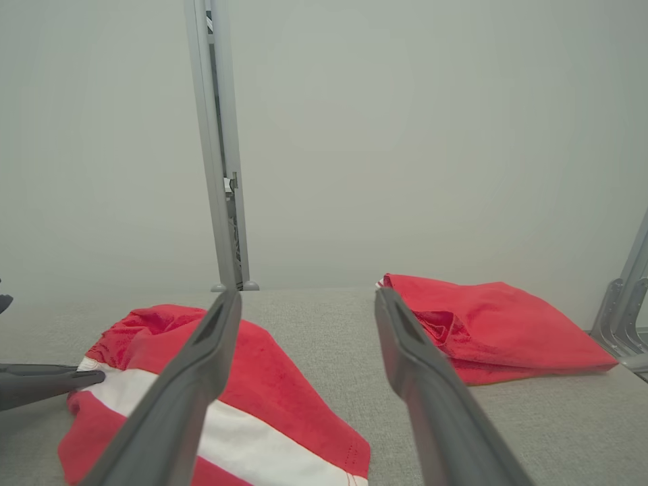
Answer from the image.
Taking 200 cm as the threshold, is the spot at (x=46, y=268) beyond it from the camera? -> No.
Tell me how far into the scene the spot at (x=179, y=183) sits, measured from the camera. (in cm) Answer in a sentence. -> That's 69.8 cm.
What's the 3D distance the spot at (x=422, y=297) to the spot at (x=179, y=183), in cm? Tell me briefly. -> Estimated: 55.0 cm.
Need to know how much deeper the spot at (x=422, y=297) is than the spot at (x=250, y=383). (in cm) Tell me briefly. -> 12.9 cm, approximately.
